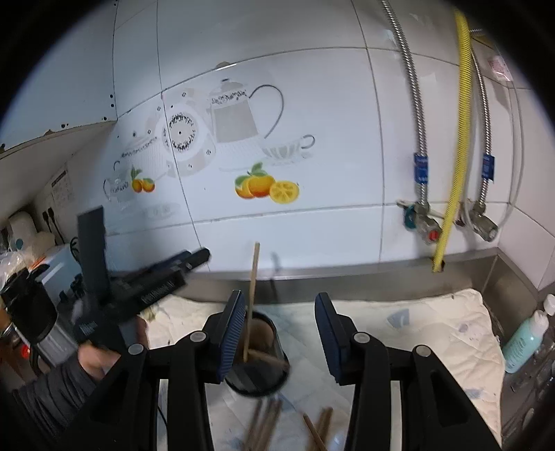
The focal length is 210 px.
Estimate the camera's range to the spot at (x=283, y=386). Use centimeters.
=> around 28.6 centimeters
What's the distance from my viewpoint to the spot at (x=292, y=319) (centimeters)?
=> around 39.4 centimeters
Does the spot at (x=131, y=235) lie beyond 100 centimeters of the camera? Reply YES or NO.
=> NO
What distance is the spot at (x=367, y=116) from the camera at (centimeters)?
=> around 24.7 centimeters
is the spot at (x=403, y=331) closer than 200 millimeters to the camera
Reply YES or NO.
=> NO
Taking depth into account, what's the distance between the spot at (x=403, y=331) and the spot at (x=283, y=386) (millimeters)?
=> around 236 millimeters
